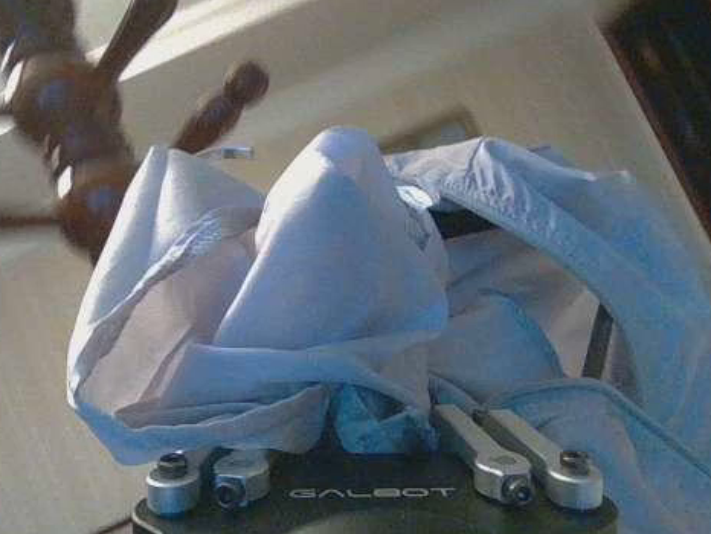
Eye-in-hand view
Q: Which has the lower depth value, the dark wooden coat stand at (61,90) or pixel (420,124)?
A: The dark wooden coat stand at (61,90)
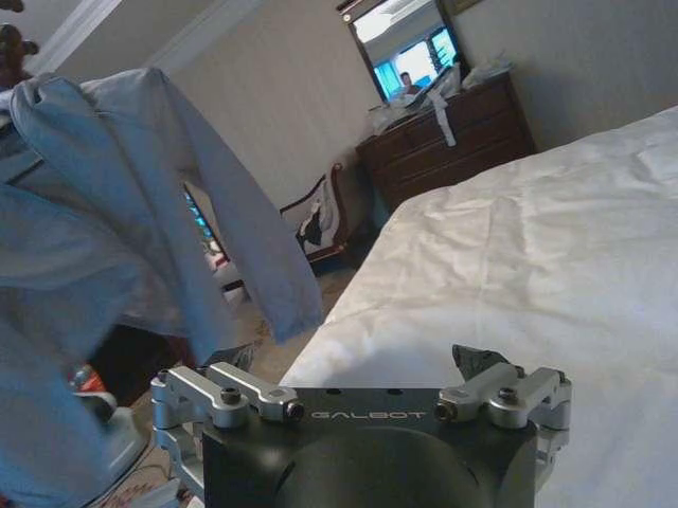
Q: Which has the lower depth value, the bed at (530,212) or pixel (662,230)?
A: Pixel (662,230)
